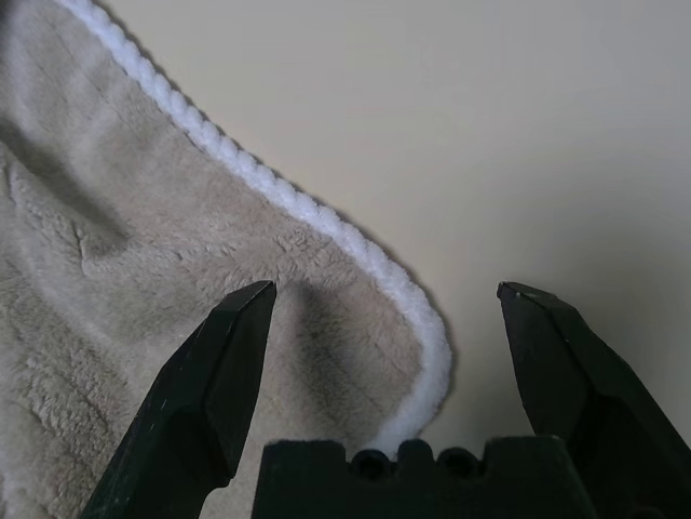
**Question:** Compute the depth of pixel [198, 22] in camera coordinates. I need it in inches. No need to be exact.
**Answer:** about 7 in

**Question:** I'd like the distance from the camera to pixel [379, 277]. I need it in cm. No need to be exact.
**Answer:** about 15 cm

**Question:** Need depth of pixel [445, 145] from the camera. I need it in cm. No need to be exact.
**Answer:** about 16 cm

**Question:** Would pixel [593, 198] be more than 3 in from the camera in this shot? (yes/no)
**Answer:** yes

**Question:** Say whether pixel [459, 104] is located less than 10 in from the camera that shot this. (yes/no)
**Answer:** yes

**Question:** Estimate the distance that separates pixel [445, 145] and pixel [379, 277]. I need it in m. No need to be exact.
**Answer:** about 0.06 m

